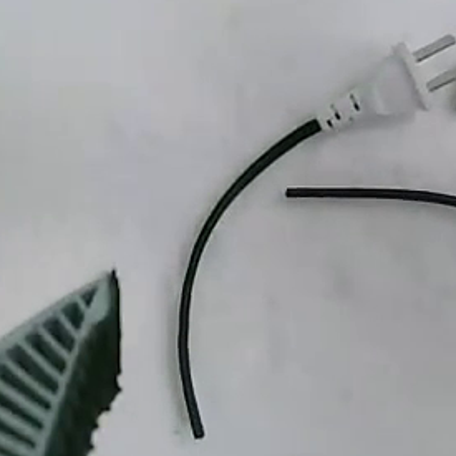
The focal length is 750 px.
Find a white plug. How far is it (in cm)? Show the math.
Location: (402, 83)
Edges: (375, 68), (413, 112)
Size in pixels = √((413 − 375)² + (112 − 68)²) = 58 px
Actual size ≈ 2.0 cm
Depth = focal length × actual size ÷ size in pixels = 750 × 2.0 ÷ 58 = 25.9 cm
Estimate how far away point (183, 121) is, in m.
0.273
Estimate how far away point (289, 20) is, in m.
0.274
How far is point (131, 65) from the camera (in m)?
0.278
